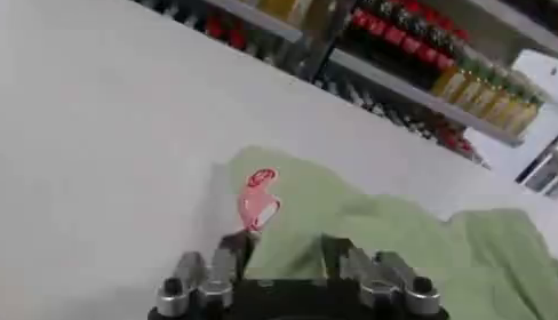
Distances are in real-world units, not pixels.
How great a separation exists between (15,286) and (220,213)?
11.9cm

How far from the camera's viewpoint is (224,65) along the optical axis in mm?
448

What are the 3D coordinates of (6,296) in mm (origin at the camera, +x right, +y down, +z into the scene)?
(-107, 53, 143)

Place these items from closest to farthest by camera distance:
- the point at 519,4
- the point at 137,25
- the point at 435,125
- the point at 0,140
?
1. the point at 0,140
2. the point at 137,25
3. the point at 519,4
4. the point at 435,125

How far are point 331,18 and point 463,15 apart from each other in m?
0.78

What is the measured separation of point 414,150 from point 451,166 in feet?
0.23

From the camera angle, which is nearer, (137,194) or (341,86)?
(137,194)

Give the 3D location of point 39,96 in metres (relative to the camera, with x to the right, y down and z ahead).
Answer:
(-0.161, -0.043, 0.245)

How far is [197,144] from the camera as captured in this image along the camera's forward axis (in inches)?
11.48

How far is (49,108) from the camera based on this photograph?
241 millimetres

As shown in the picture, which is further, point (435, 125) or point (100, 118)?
point (435, 125)

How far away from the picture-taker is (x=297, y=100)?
475mm

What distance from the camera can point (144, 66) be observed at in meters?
0.35

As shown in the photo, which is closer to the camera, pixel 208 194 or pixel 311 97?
pixel 208 194

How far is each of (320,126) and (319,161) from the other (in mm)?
85

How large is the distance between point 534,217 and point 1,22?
686 millimetres

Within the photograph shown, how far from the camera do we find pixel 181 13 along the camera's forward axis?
4.230 feet

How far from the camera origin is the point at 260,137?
1.145 ft

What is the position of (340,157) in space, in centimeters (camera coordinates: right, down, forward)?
(6.4, -0.3, 40.1)

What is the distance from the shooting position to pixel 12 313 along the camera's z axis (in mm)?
139

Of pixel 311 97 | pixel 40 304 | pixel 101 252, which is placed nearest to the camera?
pixel 40 304

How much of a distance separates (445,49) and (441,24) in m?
0.09

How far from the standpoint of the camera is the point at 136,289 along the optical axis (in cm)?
17.2
